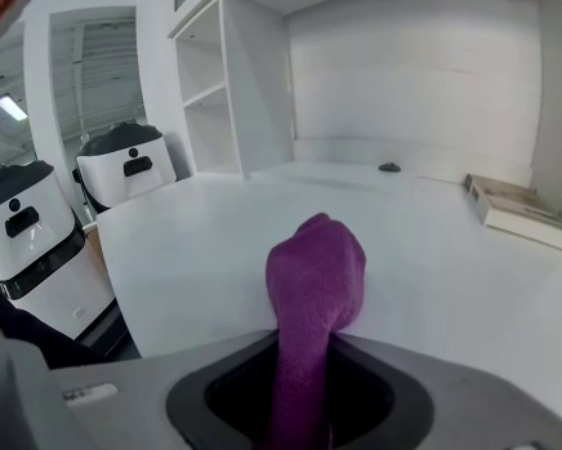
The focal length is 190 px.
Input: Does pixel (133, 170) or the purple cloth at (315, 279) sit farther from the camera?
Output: pixel (133, 170)
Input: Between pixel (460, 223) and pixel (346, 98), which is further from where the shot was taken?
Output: pixel (346, 98)
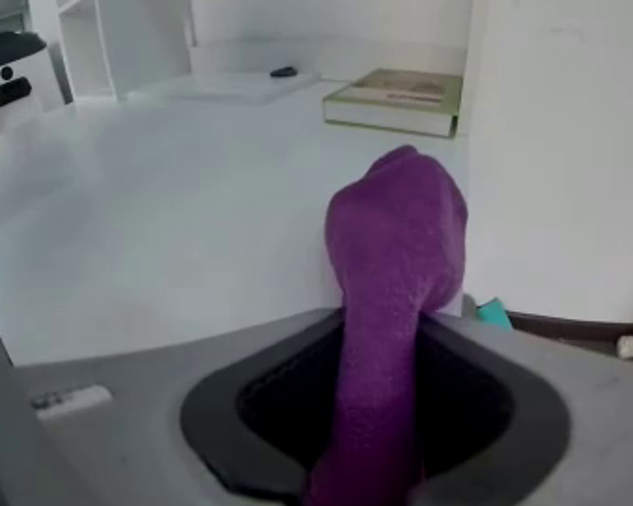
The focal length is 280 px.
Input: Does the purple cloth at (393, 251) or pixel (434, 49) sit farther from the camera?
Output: pixel (434, 49)
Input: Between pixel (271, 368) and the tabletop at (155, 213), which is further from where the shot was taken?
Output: the tabletop at (155, 213)
